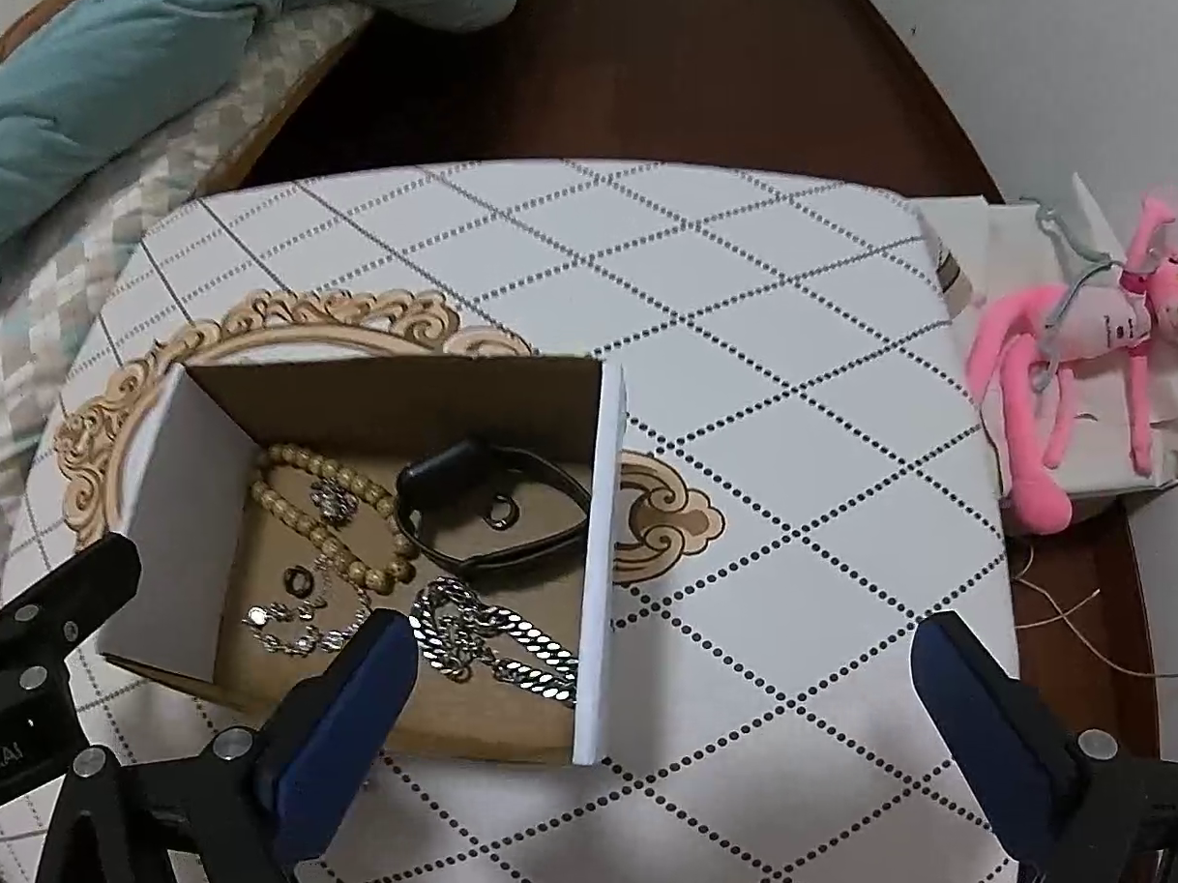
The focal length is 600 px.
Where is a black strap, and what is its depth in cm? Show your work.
Position in the image: (438, 480)
Opposite edges: (475, 438), (511, 570)
Size in the image = √((511 − 475)² + (570 − 438)²) = 137 px
True size ≈ 4.9 cm
Depth = focal length × true size ÷ size in the image = 600 × 4.9 ÷ 137 = 21.5 cm
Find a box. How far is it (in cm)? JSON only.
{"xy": [213, 554], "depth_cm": 19.8}
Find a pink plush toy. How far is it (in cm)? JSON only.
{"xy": [1024, 331], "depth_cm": 59.9}
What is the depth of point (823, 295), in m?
0.292
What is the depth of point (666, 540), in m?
0.231
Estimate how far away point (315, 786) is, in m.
0.062
